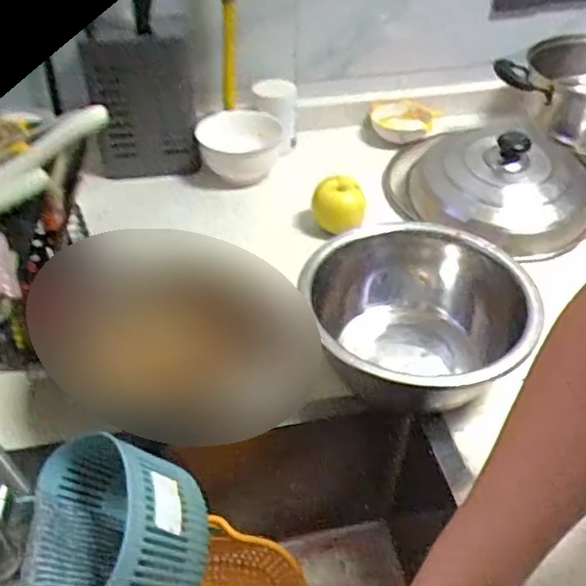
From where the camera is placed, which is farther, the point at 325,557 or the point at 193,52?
the point at 193,52

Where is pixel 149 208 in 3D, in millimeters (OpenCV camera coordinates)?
(-212, -125, 927)

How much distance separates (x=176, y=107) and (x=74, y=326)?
0.43 metres

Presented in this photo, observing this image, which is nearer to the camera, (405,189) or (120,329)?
(120,329)

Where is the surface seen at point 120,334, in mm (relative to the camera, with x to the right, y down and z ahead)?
(-173, 42, 630)

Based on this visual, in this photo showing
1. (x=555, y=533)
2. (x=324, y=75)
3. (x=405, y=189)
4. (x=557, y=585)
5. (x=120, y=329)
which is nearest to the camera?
(x=555, y=533)

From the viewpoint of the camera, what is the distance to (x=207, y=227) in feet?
3.09

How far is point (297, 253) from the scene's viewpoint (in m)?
0.98

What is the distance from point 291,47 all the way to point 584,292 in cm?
72.2

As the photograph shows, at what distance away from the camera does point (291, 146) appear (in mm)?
1002

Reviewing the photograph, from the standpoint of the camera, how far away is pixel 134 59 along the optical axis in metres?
0.86

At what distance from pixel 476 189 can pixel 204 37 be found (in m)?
0.43

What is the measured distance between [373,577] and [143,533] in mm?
331

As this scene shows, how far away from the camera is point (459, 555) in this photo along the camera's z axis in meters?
0.40

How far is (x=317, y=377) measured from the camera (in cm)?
65.7

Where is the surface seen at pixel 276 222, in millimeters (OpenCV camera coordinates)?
(-26, -110, 971)

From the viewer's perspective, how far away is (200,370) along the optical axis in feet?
2.16

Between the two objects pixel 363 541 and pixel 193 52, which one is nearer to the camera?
pixel 363 541

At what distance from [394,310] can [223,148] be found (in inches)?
15.09

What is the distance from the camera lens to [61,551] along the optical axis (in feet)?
1.67

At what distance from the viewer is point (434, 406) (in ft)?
1.97

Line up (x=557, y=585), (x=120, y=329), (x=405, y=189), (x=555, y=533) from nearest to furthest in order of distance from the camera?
(x=555, y=533), (x=557, y=585), (x=120, y=329), (x=405, y=189)

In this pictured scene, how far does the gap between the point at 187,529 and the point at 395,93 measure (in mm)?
765
